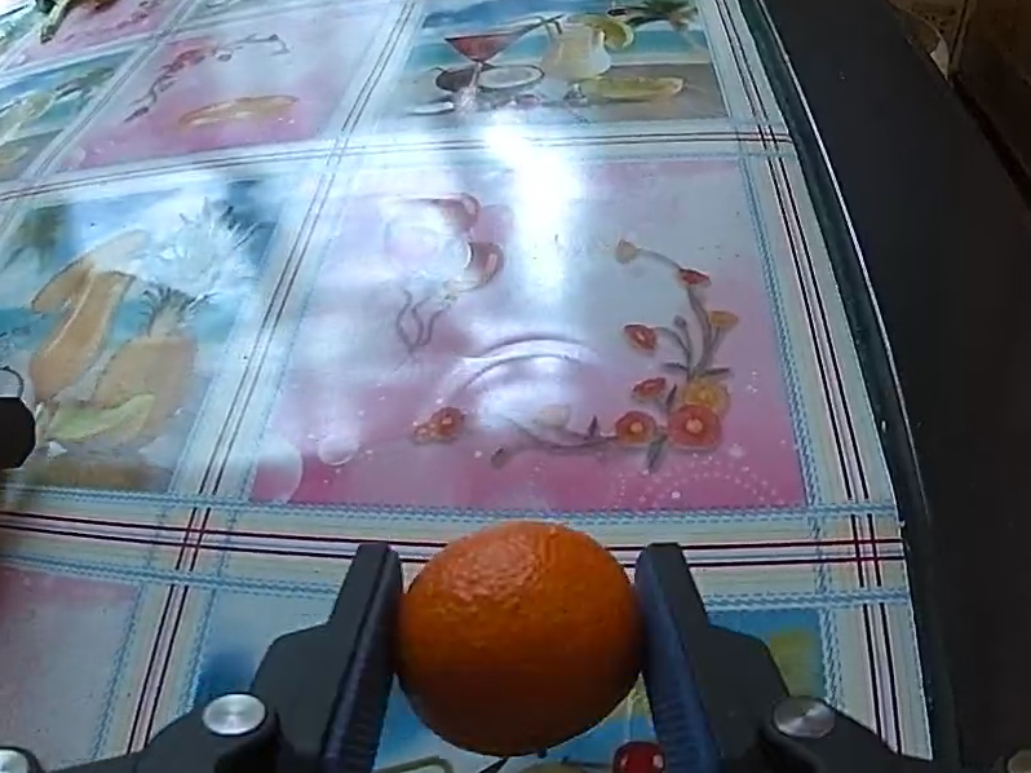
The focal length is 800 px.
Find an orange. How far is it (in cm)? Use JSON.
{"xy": [518, 640], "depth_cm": 9.5}
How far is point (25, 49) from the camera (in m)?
0.412
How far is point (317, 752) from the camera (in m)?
0.071
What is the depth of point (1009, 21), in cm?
104.3
